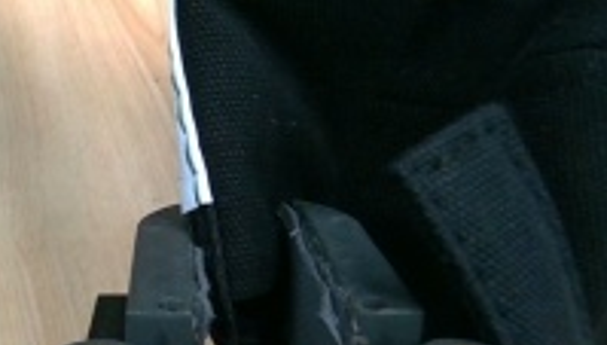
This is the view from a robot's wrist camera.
### If I'm looking through this camera, how far away is the surface at (126, 233) (mm)? Roughly is fine.
209

### Depth ordering question: the surface at (147, 337) in front of the surface at (282, 270) relative to the camera? Return a boolean.
true

### What's the camera depth reading for the surface at (343, 309) (mm)? Roughly is fine.
78

